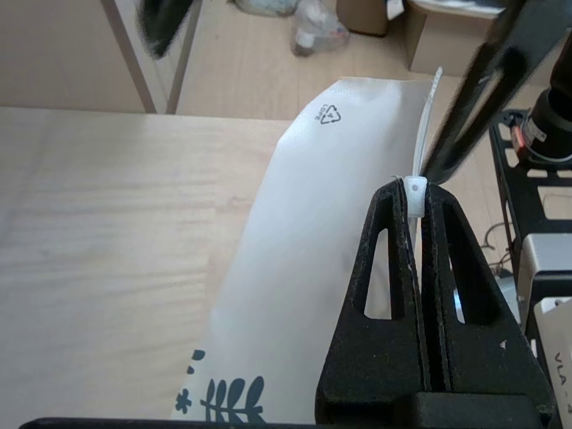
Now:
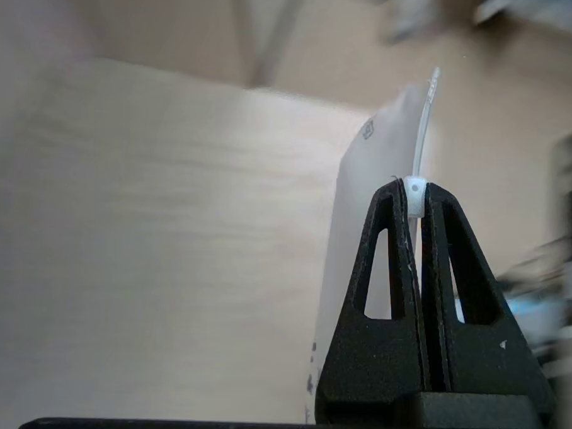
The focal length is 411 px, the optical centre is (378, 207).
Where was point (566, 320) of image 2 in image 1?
[528, 301]
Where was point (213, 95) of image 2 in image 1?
[102, 128]
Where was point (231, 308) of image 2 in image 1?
[160, 372]
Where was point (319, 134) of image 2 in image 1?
[235, 154]
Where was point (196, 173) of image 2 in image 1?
[93, 221]
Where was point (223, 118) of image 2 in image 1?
[118, 152]
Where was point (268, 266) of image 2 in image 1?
[198, 313]
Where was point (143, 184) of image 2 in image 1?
[25, 245]
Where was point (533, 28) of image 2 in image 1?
[437, 27]
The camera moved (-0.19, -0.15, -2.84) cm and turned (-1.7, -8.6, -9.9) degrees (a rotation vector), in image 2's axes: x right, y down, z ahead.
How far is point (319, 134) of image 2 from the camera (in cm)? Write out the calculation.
Match in image 1: (235, 154)
Lens distortion: small
Without the rotation = (235, 154) rotated by (1.7, 8.6, 9.9) degrees = (312, 126)
Parallax in y = 126 - 134 = -8 px, too small to triangulate
Estimated depth ≈ 37.4 cm
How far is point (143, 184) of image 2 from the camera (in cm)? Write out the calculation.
Match in image 1: (25, 245)
Lens distortion: too large to triangulate
Estimated depth ≈ 32.6 cm
